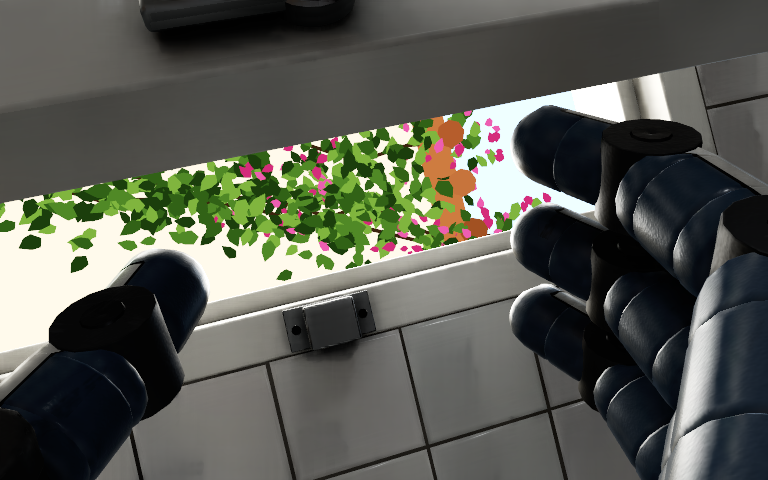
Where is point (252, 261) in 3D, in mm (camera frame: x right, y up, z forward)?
(-337, -55, 1499)

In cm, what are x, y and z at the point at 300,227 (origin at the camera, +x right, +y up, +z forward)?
(-20.1, 3.0, 141.2)

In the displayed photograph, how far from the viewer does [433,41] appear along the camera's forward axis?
0.16m

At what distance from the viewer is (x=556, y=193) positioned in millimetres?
2191

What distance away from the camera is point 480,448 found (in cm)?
44.4

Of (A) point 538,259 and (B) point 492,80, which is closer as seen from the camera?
(A) point 538,259

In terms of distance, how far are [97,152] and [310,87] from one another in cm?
6.1

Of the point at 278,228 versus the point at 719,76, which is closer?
the point at 719,76

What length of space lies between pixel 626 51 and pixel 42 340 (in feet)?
5.05

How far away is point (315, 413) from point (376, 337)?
70mm

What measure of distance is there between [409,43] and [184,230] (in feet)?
4.37

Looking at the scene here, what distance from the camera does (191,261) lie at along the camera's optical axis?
13.0cm

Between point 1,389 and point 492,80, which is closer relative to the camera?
point 1,389

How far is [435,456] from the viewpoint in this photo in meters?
0.44

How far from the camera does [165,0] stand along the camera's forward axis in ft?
0.48

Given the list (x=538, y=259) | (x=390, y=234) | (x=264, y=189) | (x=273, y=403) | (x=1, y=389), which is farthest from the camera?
(x=390, y=234)

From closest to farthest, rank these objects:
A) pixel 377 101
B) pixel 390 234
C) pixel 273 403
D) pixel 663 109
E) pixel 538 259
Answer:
pixel 538 259, pixel 377 101, pixel 273 403, pixel 663 109, pixel 390 234

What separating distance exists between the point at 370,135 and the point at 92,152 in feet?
4.56

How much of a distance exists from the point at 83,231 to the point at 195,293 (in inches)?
58.40

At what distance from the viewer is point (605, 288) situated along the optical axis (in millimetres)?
113

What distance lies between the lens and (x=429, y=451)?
43.9 cm

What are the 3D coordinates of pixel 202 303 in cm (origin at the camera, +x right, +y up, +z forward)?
(-4.0, -1.4, 12.9)

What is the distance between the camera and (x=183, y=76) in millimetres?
149
